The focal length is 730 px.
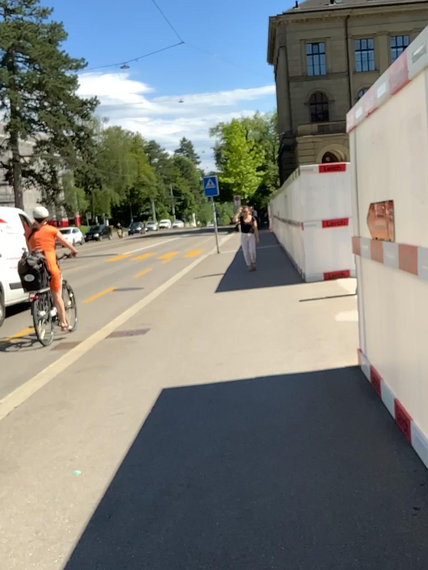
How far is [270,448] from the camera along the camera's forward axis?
4234mm

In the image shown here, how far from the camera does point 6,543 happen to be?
10.9 feet

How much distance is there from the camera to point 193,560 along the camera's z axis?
9.64 feet

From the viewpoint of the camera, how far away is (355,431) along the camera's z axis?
4404 millimetres

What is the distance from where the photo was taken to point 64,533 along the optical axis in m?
3.40

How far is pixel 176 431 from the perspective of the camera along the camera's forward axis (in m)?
4.76

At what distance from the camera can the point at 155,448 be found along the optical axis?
4462 mm

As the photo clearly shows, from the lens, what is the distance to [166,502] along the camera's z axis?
3.58 meters

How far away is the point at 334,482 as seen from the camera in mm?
3615
